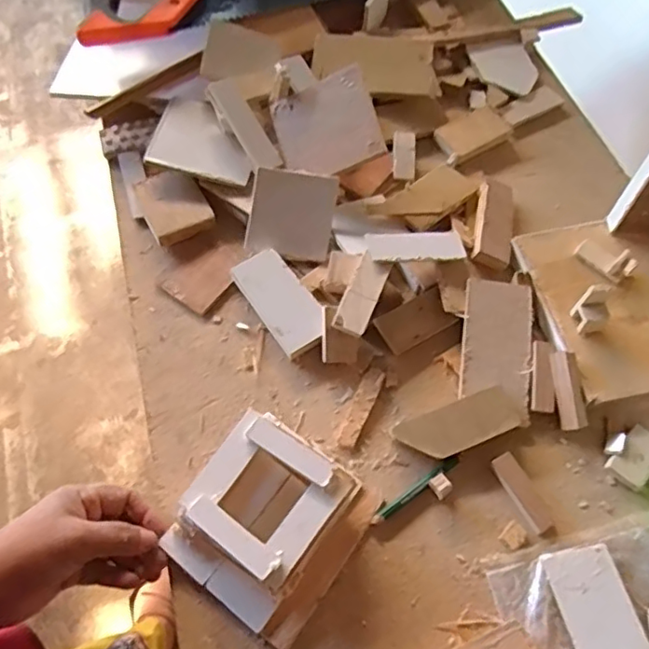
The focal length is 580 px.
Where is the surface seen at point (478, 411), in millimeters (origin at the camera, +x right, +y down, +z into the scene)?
(126, 71, 475)

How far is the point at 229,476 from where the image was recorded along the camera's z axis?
1.388ft

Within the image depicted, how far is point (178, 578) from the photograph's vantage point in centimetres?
43.4

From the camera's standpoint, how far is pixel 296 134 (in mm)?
589

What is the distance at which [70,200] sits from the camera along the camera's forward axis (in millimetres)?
1785

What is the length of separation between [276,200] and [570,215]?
0.305 metres

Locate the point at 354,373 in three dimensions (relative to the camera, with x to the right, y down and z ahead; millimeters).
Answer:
(27, 43, 510)

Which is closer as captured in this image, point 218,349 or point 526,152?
point 218,349

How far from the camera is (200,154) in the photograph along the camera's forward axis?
0.592m

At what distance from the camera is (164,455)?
1.574ft

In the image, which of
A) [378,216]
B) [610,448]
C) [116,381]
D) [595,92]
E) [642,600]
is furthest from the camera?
[116,381]

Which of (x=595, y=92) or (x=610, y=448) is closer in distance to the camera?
(x=610, y=448)

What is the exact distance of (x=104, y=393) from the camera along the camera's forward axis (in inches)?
56.14

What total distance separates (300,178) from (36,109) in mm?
1743

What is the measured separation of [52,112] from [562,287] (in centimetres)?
187.9

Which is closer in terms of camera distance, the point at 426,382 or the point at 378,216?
the point at 426,382

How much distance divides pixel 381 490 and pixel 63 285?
1.380 meters

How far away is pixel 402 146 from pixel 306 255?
16.6cm

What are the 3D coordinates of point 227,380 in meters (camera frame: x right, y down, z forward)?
(-0.085, 0.049, 0.511)

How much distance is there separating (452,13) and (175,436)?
2.043ft

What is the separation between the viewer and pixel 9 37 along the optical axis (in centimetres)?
206.7

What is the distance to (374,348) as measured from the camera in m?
0.520

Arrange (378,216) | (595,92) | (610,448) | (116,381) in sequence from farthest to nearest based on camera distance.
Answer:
(116,381) → (595,92) → (378,216) → (610,448)
